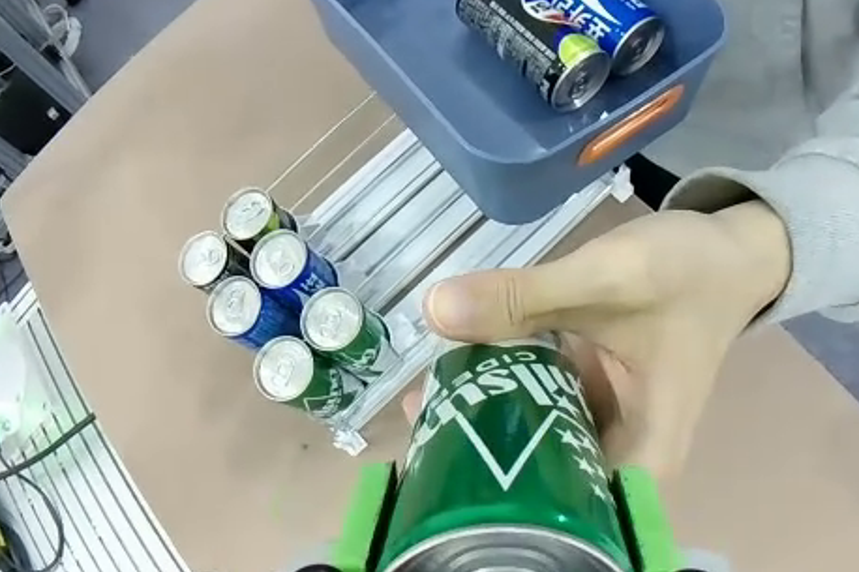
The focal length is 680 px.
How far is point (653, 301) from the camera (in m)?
0.224
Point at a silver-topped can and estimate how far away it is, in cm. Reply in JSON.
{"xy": [291, 374], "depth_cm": 51.1}
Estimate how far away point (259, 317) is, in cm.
53.2
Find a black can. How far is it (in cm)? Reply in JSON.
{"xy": [557, 59], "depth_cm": 40.8}
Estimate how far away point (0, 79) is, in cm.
180.5
